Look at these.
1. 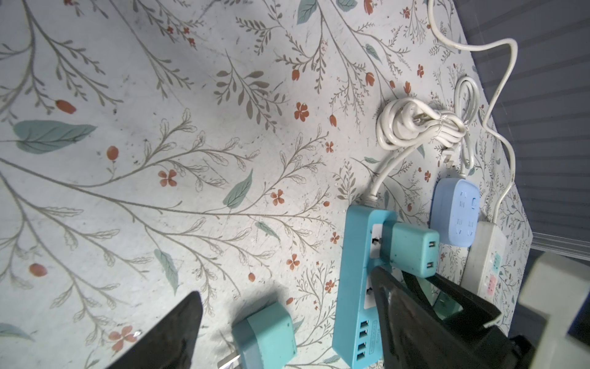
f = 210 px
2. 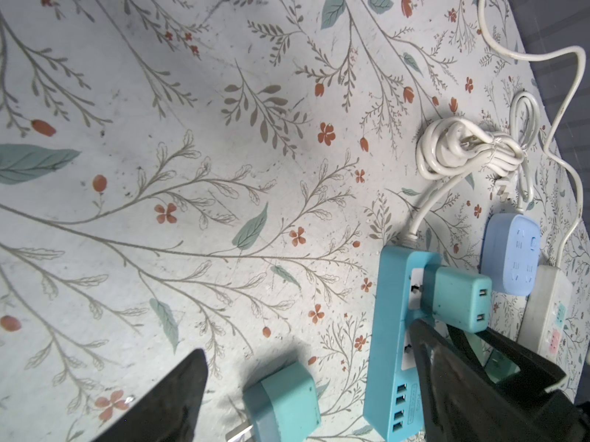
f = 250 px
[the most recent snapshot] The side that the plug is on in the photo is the right.
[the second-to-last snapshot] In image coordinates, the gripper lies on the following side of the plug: left.
